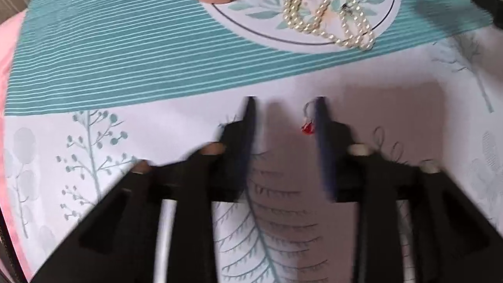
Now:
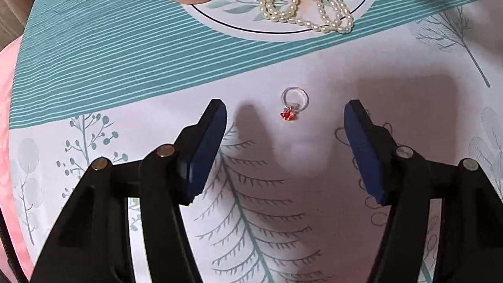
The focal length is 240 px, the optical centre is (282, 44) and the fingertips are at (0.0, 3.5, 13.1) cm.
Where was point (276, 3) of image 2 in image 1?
[300, 12]
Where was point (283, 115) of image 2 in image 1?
[304, 128]
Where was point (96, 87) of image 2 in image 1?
[104, 82]
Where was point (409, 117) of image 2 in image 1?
[417, 136]
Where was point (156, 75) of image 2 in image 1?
[170, 76]
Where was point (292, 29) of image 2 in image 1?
[315, 41]
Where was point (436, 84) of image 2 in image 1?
[445, 105]
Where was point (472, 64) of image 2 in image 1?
[478, 89]
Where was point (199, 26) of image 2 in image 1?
[219, 28]
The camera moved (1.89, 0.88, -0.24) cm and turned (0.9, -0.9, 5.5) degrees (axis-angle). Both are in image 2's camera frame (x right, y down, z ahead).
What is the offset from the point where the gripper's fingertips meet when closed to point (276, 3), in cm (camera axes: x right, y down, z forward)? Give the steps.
In image 1: (300, 12)
Lens distortion: small
Without the rotation = (300, 12) rotated by (-0.9, 0.9, -5.5) degrees = (301, 14)
Shift in x = 301 - 276 = 25 px
Pixels from centre = 301 - 282 = 19 px
Depth = (focal length × move right - pixels from centre × move ahead) / shift = (240 × 1.89 - 19 × (-0.24)) / 25 = (453.6 - (-4.56)) / 25 = 458.16 / 25 = 18.3 cm
Right of the camera = (x - centre x) × depth / focal length = (276 - 282) × 18.3 / 240 = -0.5 cm
Down from the camera = (y - centre y) × depth / focal length = (3 - 44) × 18.3 / 240 = -3.1 cm
From the fingertips = (right, down, depth) - fingertips = (-0.5, -3.1, 18.3) - (0.0, 3.5, 13.1) = (-0.5, -6.6, 5.2) cm
Between the fingers? no
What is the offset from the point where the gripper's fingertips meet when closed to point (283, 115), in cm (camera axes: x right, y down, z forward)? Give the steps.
In image 1: (304, 128)
Lens distortion: small
Without the rotation = (304, 128) rotated by (-0.9, 0.9, -5.5) degrees = (316, 130)
Shift in x = 316 - 283 = 33 px
Pixels from centre = 316 - 282 = 34 px
Depth = (focal length × move right - pixels from centre × move ahead) / shift = (240 × 1.89 - 34 × (-0.24)) / 33 = (453.6 - (-8.16)) / 33 = 461.76 / 33 = 14.0 cm
Right of the camera ≈ 0.1 cm
Down from the camera ≈ 4.3 cm
From the fingertips = (right, down, depth) - fingertips = (0.1, 4.3, 14.0) - (0.0, 3.5, 13.1) = (0.1, 0.8, 0.9) cm
Between the fingers? maybe
